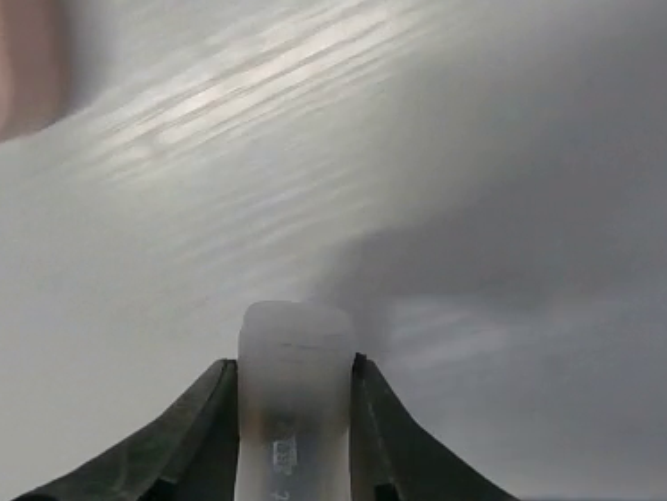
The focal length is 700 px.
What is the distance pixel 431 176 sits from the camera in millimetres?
154

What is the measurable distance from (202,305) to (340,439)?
57 mm

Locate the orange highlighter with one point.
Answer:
[292,482]

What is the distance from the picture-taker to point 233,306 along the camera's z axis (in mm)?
177

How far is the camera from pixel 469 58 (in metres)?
0.14

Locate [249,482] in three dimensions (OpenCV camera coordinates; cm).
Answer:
(-1.7, 4.8, 14.2)

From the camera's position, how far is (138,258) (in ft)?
0.58

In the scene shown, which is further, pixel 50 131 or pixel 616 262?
pixel 50 131

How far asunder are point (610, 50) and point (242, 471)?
111 millimetres

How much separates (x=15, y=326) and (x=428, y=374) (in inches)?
4.58

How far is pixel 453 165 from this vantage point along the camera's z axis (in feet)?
0.50

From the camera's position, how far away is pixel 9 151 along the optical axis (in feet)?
0.58

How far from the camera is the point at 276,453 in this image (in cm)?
13.9

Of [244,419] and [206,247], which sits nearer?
[244,419]

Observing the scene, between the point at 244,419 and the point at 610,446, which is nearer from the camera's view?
the point at 244,419

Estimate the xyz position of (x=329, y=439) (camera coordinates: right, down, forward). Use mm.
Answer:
(-1, 38, 138)

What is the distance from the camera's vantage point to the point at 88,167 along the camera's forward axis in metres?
0.17

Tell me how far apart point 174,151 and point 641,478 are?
0.449 ft
